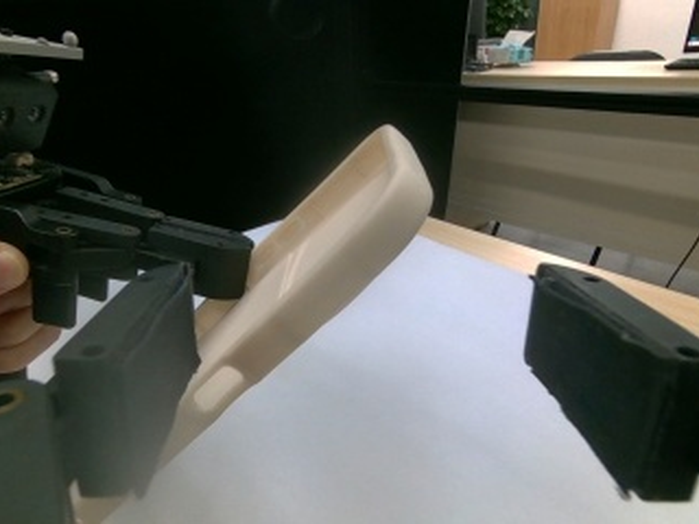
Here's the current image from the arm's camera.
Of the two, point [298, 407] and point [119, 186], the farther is point [119, 186].
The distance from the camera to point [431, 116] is 1.4 m.
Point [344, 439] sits 0.3 m from the camera.
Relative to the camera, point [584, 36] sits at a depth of 4.0 m.
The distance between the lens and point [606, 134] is 1.4 m.
